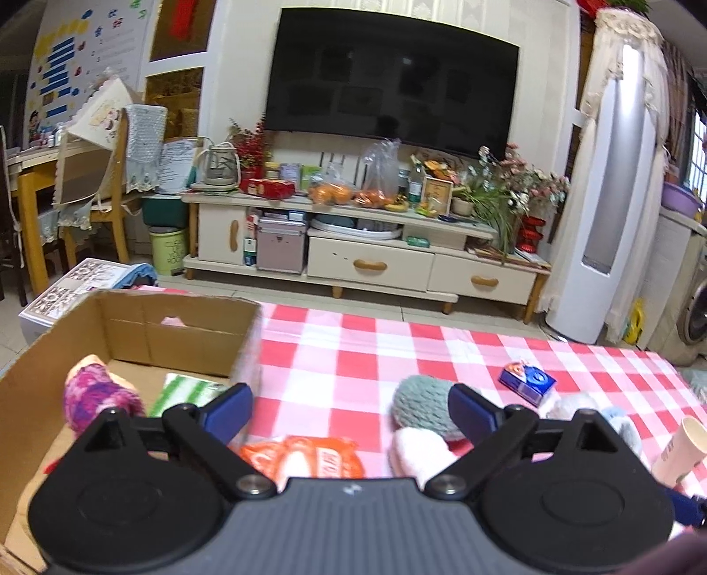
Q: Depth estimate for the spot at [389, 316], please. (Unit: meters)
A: 1.390 meters
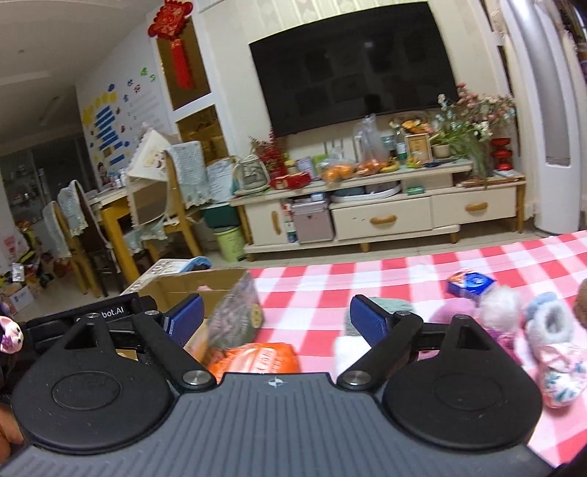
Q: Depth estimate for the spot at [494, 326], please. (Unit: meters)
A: 0.227 meters
